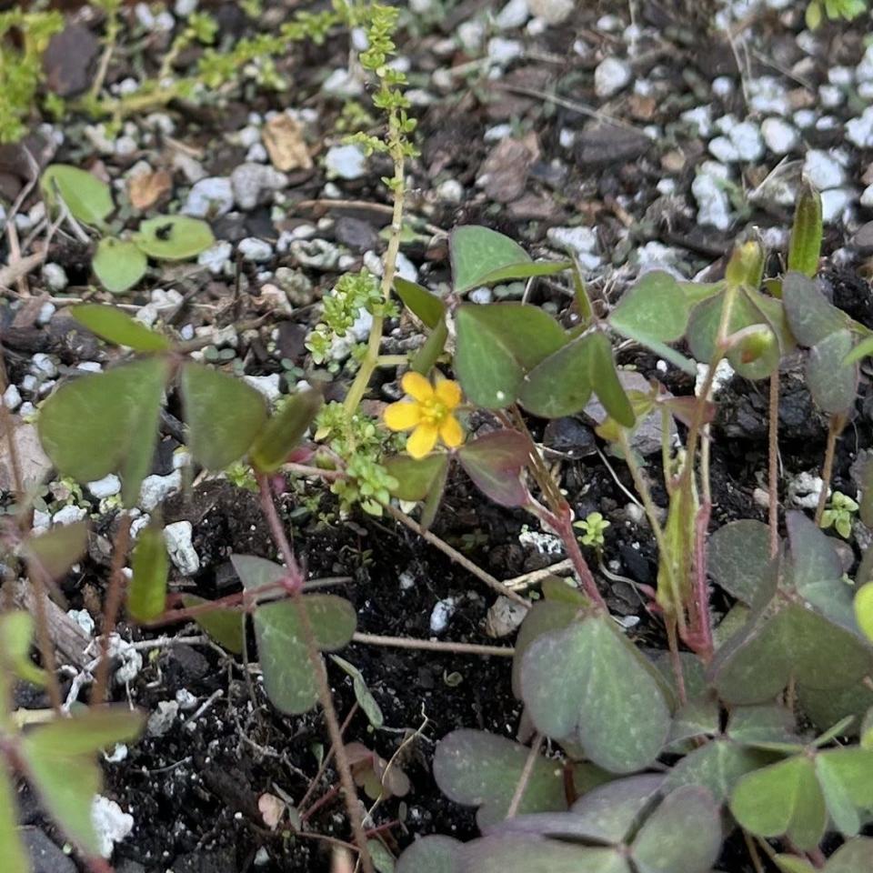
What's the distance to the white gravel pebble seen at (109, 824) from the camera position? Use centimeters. 17 cm.
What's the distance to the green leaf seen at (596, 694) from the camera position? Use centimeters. 16 cm.
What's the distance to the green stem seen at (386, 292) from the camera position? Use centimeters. 19 cm.
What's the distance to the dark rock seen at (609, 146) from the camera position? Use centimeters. 23 cm.
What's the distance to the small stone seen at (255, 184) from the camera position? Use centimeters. 23 cm.
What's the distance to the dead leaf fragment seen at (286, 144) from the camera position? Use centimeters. 23 cm.
